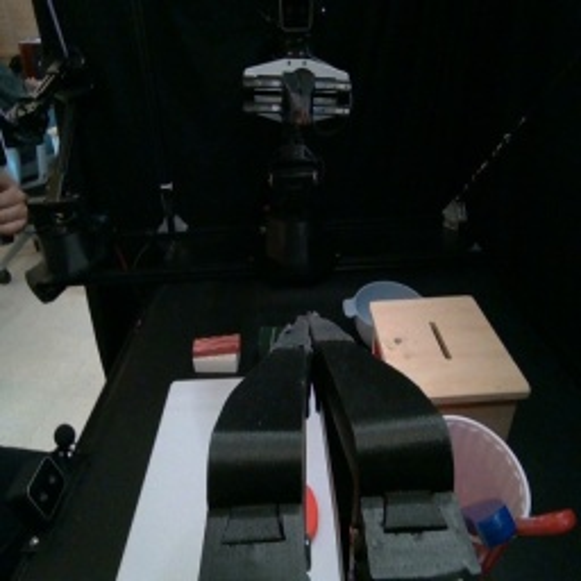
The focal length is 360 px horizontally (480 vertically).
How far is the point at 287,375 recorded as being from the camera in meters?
0.095

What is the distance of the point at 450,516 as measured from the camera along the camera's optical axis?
0.070 metres

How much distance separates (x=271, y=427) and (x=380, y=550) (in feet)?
0.090

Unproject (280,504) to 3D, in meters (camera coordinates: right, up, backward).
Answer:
(-0.002, -0.033, -0.072)

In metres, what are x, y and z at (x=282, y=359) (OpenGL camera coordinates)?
(-0.002, -0.015, -0.102)

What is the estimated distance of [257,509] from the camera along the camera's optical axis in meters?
0.072

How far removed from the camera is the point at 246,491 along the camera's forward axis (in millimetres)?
72

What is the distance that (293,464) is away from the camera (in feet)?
0.235

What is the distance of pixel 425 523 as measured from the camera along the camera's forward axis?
2.71 inches

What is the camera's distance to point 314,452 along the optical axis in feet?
1.460

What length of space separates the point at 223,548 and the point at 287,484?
0.58 inches

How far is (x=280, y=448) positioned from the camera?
0.073 metres

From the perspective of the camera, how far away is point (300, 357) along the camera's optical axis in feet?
0.341

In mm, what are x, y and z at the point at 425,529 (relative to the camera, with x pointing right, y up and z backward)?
(26, -35, -68)

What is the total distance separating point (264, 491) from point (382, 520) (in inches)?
0.94

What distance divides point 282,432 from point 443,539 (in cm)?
3.4

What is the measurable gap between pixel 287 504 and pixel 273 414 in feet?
0.048
